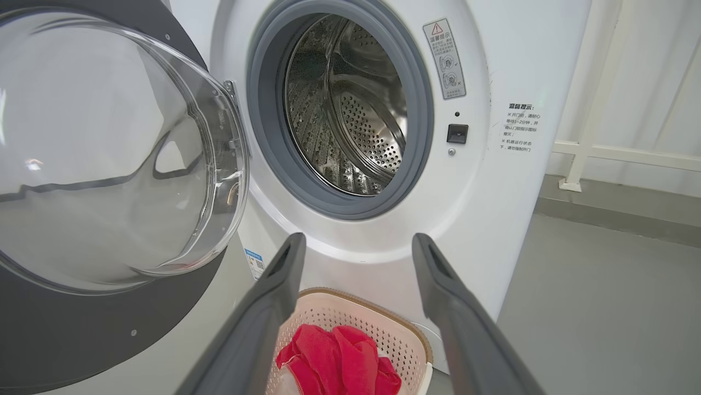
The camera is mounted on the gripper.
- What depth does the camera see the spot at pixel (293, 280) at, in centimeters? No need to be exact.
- 9 centimeters
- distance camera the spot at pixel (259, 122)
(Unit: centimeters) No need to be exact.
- 50 centimeters
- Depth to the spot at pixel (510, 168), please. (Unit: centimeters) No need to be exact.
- 30 centimeters
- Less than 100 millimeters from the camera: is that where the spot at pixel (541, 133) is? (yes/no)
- no
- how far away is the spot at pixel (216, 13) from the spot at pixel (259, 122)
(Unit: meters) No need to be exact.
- 0.17 meters
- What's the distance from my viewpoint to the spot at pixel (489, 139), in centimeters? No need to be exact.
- 29 centimeters
